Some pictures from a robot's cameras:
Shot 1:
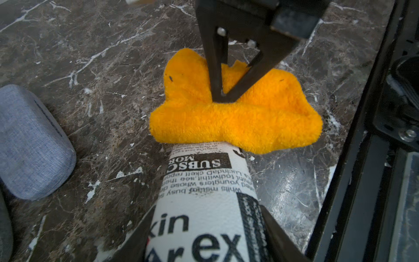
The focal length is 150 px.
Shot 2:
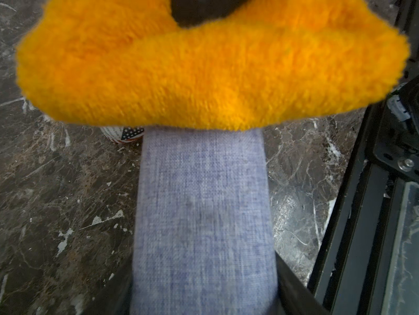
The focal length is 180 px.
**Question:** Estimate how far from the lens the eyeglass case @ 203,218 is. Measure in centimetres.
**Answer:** ~6.8 cm.

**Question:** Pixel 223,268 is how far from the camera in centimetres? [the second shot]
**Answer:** ~6.4 cm.

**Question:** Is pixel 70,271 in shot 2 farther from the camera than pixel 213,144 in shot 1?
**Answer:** Yes.

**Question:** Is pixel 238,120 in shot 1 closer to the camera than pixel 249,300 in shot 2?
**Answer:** No.

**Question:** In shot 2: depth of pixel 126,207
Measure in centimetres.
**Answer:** ~18.5 cm.

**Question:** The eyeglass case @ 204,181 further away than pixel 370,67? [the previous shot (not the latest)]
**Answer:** No.

